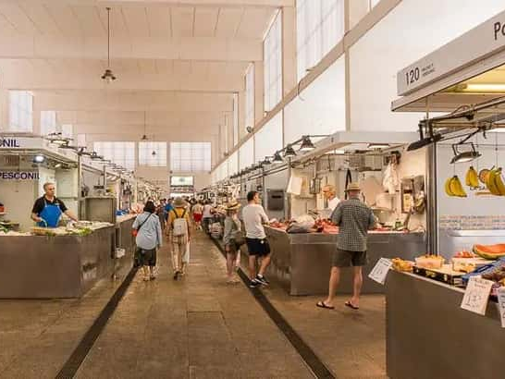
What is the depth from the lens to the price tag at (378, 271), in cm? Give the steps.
Edges: (388, 258), (376, 282)
Physical span across the line of sight ≈ 22.8 cm
Apparent span = √((388 − 376)² + (282 − 258)²) = 27 px
Focal length ≈ 480 px
Depth = focal length × physical span / apparent span = 480 × 22.8 / 27 = 405.3 cm
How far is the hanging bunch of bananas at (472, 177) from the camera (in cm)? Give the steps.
Edges: (469, 166), (475, 188)
Physical span across the line of sight ≈ 28.7 cm
Apparent span = √((475 − 469)² + (188 − 166)²) = 23 px
Depth = focal length × physical span / apparent span = 480 × 28.7 / 23 = 599.0 cm
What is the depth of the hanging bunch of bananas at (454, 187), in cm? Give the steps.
Edges: (444, 191), (466, 191)
Physical span across the line of sight ≈ 26.3 cm
Apparent span = 466 − 444 = 22 px
Depth = focal length × physical span / apparent span = 480 × 26.3 / 22 = 573.8 cm
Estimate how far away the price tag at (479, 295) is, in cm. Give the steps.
Edges: (480, 275), (469, 311)
Physical span across the line of sight ≈ 21.8 cm
Apparent span = √((480 − 469)² + (311 − 275)²) = 38 px
Depth = focal length × physical span / apparent span = 480 × 21.8 / 38 = 275.4 cm
